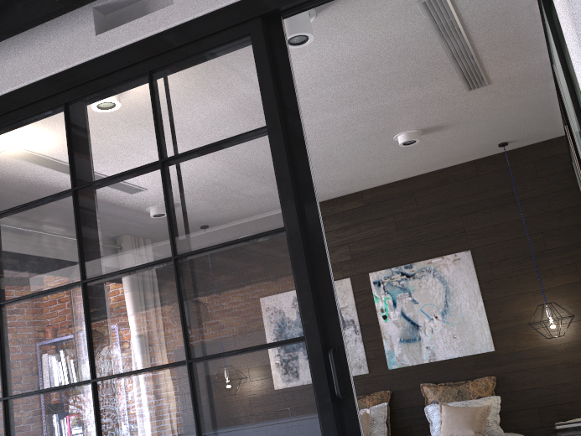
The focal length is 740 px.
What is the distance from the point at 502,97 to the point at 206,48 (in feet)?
9.71

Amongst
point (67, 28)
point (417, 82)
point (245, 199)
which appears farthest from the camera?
point (417, 82)

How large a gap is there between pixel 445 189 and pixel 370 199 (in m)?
0.69

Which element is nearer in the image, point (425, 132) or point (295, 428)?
point (295, 428)

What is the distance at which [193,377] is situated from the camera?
2.62m

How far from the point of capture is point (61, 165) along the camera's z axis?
299 centimetres

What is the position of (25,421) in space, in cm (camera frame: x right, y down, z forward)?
(-102, 79, 287)

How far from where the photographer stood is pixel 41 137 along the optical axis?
10.0 feet

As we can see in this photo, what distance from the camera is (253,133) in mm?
2672

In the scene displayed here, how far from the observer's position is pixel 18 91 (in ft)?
10.2

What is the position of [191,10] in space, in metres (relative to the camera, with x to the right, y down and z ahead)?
(-0.38, -0.80, 2.82)

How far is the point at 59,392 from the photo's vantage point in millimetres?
2826

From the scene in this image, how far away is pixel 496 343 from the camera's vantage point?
631cm

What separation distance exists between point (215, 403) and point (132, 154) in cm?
99

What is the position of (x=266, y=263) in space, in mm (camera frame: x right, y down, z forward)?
(-85, 157, 2578)

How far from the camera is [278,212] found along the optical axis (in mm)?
2588

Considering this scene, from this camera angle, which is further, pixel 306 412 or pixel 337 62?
pixel 337 62

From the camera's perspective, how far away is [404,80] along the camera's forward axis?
4.54 meters

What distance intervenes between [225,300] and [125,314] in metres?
0.42

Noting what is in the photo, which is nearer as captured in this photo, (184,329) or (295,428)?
(295,428)

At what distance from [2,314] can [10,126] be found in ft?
2.61

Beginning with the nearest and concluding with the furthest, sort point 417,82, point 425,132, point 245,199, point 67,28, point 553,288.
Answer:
point 245,199 → point 67,28 → point 417,82 → point 425,132 → point 553,288

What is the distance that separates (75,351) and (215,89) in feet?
3.71
